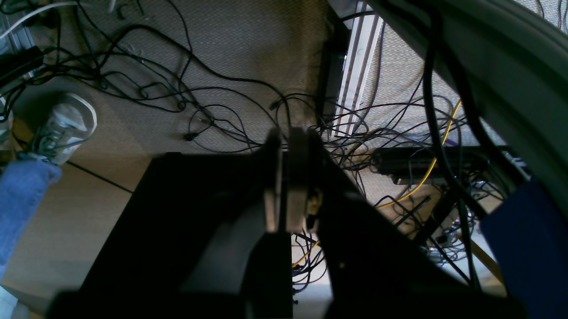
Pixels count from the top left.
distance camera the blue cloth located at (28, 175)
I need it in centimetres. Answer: about 65.3 centimetres
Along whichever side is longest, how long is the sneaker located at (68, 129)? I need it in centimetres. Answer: about 21.9 centimetres
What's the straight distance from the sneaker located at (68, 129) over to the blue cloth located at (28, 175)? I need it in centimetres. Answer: about 16.2 centimetres
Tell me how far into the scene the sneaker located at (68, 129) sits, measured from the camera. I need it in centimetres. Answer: about 72.2 centimetres
